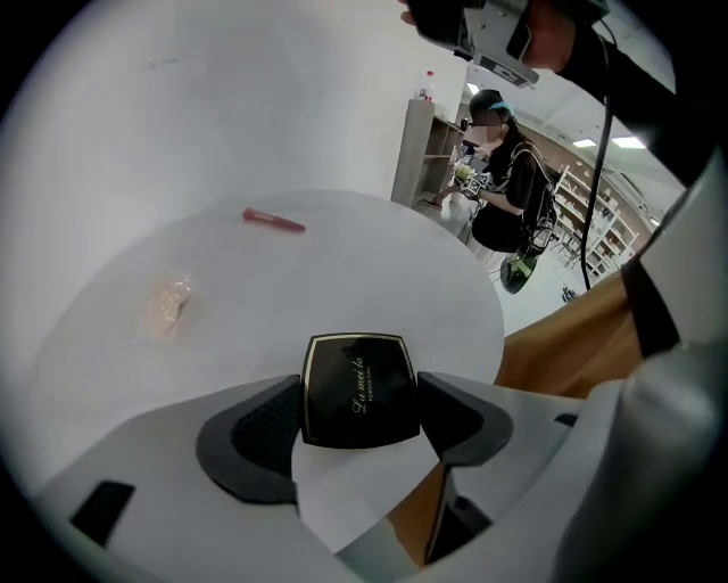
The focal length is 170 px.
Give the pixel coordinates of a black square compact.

x=357, y=387

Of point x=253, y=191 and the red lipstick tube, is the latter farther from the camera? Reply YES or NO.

NO

